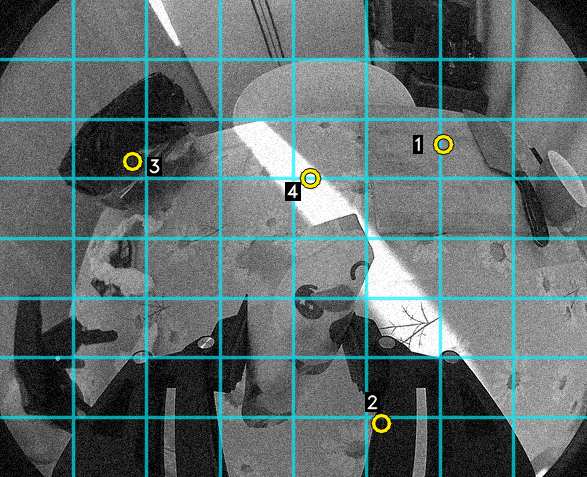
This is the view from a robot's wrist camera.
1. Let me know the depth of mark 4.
Its depth is about 29.0 cm.
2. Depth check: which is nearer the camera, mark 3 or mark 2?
Mark 2 sits closer.
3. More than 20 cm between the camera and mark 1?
Yes
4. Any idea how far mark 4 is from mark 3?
The distance is about 25.1 cm.
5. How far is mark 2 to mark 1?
Approximately 34.5 cm.
